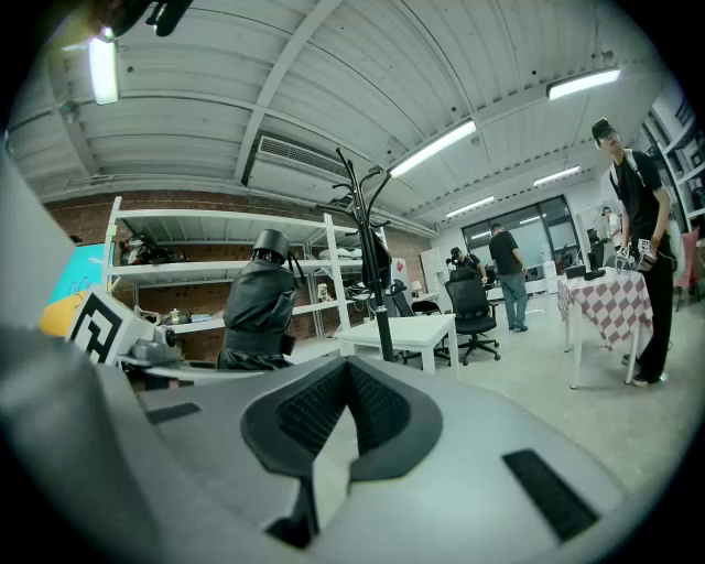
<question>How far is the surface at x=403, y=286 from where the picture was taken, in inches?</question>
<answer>The depth is 87.2in.</answer>
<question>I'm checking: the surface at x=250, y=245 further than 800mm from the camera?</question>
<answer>Yes.</answer>
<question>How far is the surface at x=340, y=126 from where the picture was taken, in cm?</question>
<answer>The camera is 147.9cm from the surface at x=340, y=126.</answer>
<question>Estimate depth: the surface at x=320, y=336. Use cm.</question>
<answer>About 205.9cm from the camera.</answer>
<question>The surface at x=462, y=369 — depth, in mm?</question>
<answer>Depth: 1492mm.</answer>
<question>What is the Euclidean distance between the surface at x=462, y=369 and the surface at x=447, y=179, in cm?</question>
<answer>Straight line: 327.9cm.</answer>
